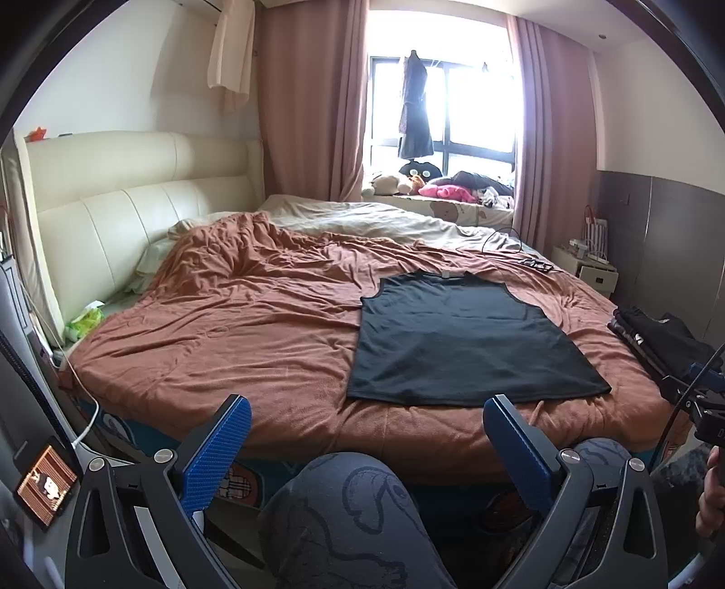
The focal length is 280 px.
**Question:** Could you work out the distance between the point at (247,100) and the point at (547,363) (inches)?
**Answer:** 81.7 in.

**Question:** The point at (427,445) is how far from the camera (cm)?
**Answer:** 33.1 cm.

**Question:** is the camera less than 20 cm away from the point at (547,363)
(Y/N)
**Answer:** N.

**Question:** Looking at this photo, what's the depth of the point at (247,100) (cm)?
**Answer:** 131.5 cm.

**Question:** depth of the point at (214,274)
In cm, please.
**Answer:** 81.8 cm.

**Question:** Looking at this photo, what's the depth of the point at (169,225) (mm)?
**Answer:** 912 mm.

